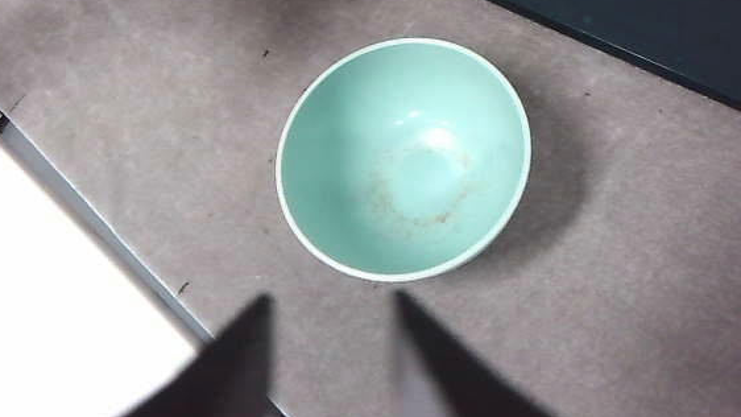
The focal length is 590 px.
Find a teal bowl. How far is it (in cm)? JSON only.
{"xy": [402, 166], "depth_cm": 33.0}
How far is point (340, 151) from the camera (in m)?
0.327
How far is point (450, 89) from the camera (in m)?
0.302
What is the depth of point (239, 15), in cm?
41.2
